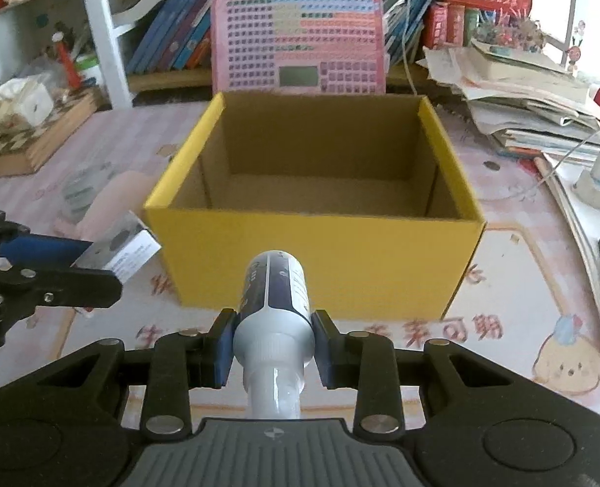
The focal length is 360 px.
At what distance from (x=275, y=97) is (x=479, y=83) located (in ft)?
1.076

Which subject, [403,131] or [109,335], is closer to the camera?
[109,335]

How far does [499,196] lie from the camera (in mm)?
432

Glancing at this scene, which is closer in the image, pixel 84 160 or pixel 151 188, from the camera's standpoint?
pixel 151 188

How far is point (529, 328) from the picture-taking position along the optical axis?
29.2 cm

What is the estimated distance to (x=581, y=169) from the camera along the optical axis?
0.456m

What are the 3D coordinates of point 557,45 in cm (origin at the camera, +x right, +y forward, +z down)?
(55.2, 53.9, -40.1)

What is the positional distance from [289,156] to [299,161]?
0.014 m

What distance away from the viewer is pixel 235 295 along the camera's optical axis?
0.999 feet

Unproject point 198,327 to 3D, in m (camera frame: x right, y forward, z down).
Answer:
(-0.087, 0.306, 0.074)

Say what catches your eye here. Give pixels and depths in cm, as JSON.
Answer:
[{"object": "pink-patterned table", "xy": [503, 189], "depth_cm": 44.2}, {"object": "white bottle", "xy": [274, 297], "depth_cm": 13.1}]

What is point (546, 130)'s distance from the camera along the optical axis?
1.470 ft

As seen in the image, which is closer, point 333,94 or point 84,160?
point 333,94

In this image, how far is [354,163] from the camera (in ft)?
1.448

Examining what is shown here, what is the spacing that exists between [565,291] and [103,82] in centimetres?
91.5

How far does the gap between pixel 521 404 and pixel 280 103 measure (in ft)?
1.286

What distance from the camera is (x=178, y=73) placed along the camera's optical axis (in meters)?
0.675

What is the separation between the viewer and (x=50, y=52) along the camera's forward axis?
2.254 feet
